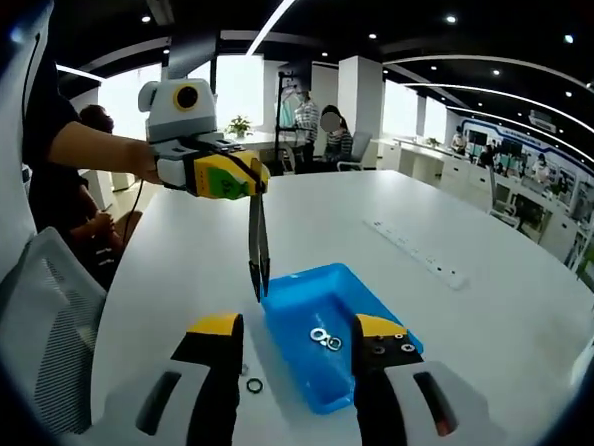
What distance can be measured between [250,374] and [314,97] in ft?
15.824

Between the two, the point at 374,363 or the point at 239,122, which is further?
the point at 239,122

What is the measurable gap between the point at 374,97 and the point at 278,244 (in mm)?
4514

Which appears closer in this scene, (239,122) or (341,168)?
(341,168)

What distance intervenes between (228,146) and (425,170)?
3536mm

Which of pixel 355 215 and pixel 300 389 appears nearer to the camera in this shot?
pixel 300 389

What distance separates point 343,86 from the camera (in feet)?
12.286

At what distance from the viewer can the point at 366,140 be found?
2128 millimetres

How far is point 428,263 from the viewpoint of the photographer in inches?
13.93

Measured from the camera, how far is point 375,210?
0.571 metres

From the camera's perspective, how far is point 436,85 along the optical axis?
360.5cm

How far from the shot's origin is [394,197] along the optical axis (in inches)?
26.73

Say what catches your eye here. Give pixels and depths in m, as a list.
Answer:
- tweezers (259, 245): 0.132 m
- container (300, 303): 0.271 m

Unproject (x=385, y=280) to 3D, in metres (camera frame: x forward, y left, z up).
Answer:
(0.320, -0.146, -0.095)

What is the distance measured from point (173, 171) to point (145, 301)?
0.237 metres

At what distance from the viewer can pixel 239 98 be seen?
3600 mm

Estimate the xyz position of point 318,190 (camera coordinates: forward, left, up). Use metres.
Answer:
(0.706, -0.072, 0.110)

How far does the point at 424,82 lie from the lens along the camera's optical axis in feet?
12.449
